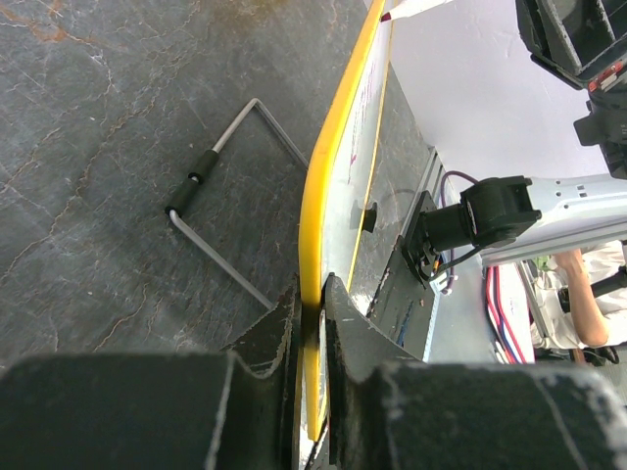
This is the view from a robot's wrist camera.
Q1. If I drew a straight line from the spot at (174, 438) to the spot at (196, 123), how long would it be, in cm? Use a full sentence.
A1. In the real scene, the spot at (174, 438) and the spot at (196, 123) are separated by 26.1 cm, point to point.

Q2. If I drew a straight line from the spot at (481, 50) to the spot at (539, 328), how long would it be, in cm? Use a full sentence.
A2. In the real scene, the spot at (481, 50) and the spot at (539, 328) are separated by 114.6 cm, point to point.

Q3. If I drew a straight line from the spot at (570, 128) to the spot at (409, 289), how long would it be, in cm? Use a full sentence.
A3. In the real scene, the spot at (570, 128) and the spot at (409, 289) are separated by 50.0 cm, point to point.

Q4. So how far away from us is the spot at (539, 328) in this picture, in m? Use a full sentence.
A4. The distance from the camera to the spot at (539, 328) is 1.438 m.

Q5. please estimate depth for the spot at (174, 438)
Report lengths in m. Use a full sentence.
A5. Measured from the camera, the spot at (174, 438) is 0.028 m away.

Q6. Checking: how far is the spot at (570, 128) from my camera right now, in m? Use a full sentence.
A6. Seen from the camera, the spot at (570, 128) lies at a depth of 0.713 m.

